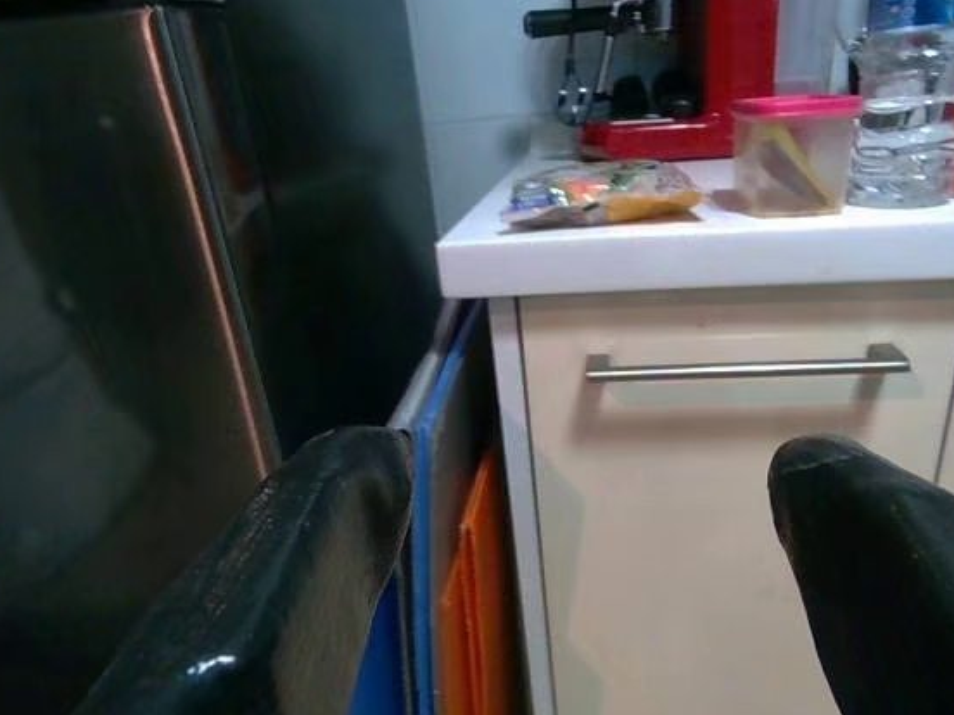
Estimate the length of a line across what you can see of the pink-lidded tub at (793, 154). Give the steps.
Real span ~ 7.2 cm
Opposite edges: (733, 144), (849, 164)
Apparent span = sqrt((849 - 733)**2 + (164 - 144)**2) = 118 px
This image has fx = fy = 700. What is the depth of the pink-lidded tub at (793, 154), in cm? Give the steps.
Distance from the camera = focal length * real span / apparent span = 700 * 7.2 / 118 = 42.7 cm
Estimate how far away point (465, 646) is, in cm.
50.9
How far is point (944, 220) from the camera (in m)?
0.422
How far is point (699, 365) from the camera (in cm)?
46.5
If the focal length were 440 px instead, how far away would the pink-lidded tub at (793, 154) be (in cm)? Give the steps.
Distance from the camera = focal length * real span / apparent span = 440 * 7.2 / 118 = 26.8 cm
